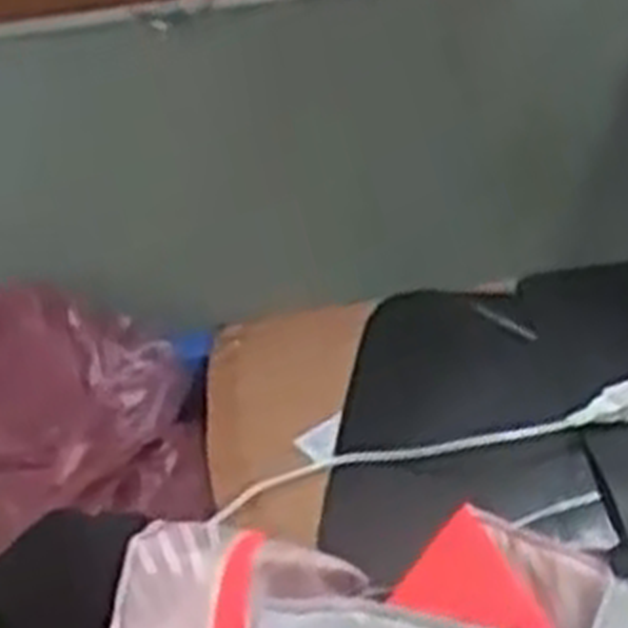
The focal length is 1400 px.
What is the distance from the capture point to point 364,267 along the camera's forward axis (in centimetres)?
127.9

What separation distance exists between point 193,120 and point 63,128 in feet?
0.313

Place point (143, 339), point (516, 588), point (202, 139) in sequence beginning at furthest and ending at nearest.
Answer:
1. point (202, 139)
2. point (143, 339)
3. point (516, 588)

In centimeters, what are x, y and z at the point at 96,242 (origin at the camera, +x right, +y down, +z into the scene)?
(-18.3, -6.0, 119.1)

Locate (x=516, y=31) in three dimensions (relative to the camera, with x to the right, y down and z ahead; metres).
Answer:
(0.146, -0.204, 1.003)

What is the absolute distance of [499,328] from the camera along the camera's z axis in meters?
0.998

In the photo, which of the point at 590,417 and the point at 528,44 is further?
the point at 528,44

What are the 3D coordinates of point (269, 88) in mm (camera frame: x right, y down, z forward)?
(-33, -166, 1032)

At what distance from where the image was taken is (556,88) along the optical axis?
1.024m

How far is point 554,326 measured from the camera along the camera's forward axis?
1013 mm

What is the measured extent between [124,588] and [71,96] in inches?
16.16

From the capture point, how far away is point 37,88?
38.45 inches

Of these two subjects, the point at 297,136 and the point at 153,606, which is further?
the point at 297,136

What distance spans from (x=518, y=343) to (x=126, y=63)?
0.337 m

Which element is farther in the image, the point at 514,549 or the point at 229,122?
the point at 229,122

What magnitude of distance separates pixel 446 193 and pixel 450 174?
0.016 meters

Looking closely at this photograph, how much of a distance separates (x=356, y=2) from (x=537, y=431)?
317mm

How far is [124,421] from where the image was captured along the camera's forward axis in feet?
3.079

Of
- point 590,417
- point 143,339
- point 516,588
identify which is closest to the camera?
point 516,588

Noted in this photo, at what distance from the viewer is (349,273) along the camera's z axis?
127.3 cm

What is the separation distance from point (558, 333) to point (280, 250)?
0.316 m

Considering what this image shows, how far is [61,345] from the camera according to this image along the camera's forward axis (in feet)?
3.069

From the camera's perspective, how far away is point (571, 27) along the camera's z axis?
995mm
